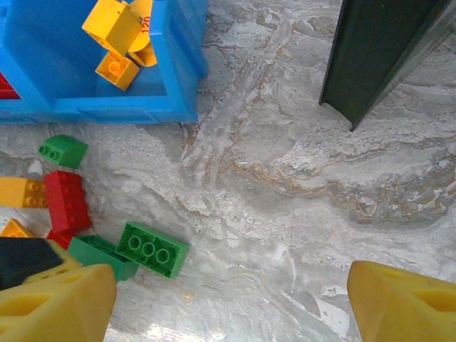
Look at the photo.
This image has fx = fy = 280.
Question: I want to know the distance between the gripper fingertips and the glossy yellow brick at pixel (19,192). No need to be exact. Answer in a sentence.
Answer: The distance from the fingertips to the glossy yellow brick at pixel (19,192) is 302 mm.

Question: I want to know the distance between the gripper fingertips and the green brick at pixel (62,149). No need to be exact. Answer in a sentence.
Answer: The distance from the fingertips to the green brick at pixel (62,149) is 278 mm.

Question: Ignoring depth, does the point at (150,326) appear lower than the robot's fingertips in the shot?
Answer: Yes.

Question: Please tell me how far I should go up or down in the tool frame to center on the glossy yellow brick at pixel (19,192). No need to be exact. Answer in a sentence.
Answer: The up/down offset of the glossy yellow brick at pixel (19,192) from the tool axis, in the gripper's own frame, is 74 mm down.

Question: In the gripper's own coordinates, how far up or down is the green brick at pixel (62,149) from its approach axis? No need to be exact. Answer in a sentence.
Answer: In the end effector's frame, the vertical correction needed to align with the green brick at pixel (62,149) is 34 mm down.

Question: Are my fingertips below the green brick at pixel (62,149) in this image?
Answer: Yes.

